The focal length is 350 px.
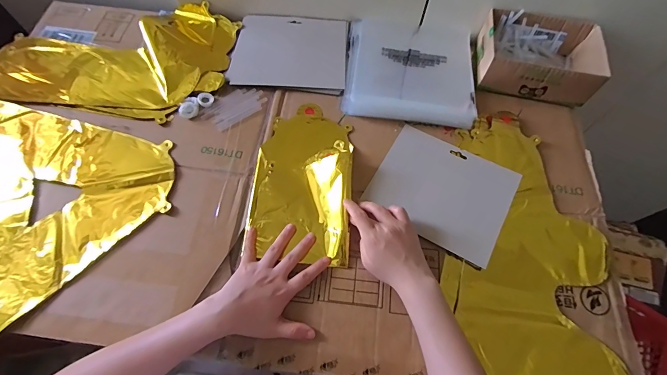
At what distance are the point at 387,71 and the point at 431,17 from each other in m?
0.152

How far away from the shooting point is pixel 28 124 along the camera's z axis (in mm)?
540

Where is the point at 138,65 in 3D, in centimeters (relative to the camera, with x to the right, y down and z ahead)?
(-33.4, -21.0, 59.3)

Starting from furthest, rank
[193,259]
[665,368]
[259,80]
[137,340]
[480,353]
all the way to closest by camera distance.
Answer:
[665,368]
[259,80]
[193,259]
[480,353]
[137,340]

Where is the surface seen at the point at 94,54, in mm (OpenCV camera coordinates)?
(-430, -239, 619)

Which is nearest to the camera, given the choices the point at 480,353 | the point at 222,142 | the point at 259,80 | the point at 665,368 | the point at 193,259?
the point at 480,353

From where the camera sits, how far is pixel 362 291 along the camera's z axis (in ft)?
1.505

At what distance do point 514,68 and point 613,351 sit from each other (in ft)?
1.369

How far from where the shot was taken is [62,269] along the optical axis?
0.462 m

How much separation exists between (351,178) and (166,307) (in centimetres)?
30.0

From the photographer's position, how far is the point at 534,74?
1.812ft

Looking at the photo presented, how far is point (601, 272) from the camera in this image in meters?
0.471

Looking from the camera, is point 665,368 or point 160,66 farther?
point 665,368

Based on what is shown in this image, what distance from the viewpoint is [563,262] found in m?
0.473

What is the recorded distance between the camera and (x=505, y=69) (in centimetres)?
55.4

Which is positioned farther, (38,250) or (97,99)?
(97,99)

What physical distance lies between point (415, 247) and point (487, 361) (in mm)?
162

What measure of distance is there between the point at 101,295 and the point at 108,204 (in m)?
0.125

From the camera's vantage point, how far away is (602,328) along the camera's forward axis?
44.5 centimetres

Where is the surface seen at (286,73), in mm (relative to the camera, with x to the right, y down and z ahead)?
(-85, -205, 620)

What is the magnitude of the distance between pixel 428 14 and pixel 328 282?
514 mm

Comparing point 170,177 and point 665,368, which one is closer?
point 170,177

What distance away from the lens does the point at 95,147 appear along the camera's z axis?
1.749 ft
